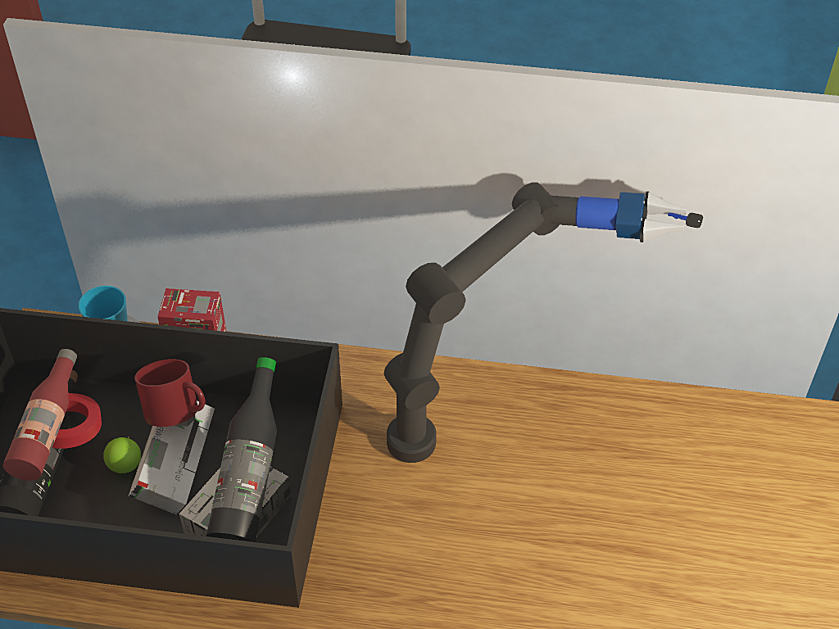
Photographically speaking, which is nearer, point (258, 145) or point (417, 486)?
point (417, 486)

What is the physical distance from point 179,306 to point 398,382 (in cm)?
42.3

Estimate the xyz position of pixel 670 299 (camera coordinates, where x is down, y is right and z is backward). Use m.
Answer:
(-0.030, 0.492, -2.443)

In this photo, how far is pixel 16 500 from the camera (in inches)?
78.27

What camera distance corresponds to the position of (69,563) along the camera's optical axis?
193.9cm

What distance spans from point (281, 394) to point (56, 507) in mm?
421

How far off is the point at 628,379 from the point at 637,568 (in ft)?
1.270

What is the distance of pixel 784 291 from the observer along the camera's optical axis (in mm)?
2383

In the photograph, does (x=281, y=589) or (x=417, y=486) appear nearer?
(x=281, y=589)

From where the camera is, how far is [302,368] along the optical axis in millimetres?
2134

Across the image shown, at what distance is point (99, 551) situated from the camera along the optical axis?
6.230 feet

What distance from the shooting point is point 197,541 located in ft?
6.027

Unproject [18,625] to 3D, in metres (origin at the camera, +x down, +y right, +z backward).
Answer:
(0.658, -0.849, -2.641)

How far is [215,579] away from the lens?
1917 millimetres

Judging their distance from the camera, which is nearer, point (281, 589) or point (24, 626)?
point (281, 589)

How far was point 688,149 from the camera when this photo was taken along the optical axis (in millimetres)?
2158

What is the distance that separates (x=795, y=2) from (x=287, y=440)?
2778 mm
